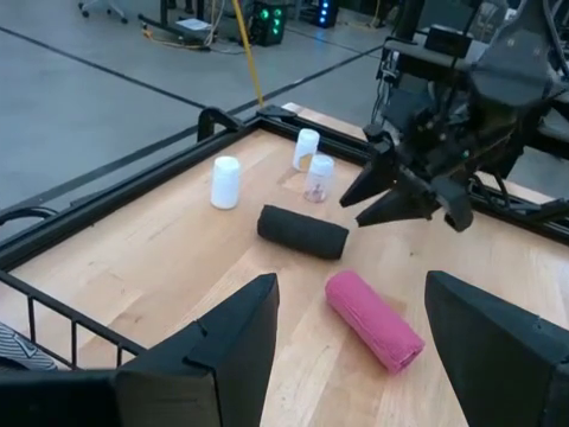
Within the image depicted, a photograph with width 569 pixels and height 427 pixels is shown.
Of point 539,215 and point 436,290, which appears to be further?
point 539,215

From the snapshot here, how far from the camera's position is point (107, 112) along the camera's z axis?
102.37 inches

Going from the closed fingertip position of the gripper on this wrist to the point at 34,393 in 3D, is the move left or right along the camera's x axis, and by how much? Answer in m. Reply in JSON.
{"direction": "left", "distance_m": 0.042}

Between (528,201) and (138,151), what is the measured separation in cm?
210.9

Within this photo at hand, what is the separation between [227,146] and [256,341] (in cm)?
58.1

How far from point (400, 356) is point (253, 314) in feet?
0.939

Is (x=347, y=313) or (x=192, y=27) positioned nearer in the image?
(x=347, y=313)

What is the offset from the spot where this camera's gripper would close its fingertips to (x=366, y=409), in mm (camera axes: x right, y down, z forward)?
(48, 140, 198)

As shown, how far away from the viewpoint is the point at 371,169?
0.437 meters

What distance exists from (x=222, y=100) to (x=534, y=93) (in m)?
2.974

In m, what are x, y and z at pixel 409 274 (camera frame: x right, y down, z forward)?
(0.152, 0.074, 0.454)

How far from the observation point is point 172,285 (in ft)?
1.262

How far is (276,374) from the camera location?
0.321 meters

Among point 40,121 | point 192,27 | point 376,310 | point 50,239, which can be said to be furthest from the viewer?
point 192,27

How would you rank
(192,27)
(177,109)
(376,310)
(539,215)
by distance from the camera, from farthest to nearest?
(192,27)
(177,109)
(539,215)
(376,310)

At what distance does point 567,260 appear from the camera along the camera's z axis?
1.746 ft

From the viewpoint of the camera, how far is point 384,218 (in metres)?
0.404

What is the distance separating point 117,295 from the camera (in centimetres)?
36.4

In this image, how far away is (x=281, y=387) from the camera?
0.313 metres

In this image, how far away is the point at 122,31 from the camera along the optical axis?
415.8 centimetres

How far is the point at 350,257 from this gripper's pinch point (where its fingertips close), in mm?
361

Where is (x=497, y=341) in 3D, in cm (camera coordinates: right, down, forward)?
(4.0, 2.4, 6.8)

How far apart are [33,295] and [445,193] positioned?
1.022ft

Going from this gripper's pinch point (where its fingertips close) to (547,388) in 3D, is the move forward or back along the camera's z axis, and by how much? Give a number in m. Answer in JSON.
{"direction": "back", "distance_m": 0.053}

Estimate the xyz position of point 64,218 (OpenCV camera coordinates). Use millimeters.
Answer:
(-226, 6, 415)

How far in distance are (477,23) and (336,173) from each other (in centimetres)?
64.4

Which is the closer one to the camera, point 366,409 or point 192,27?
point 366,409
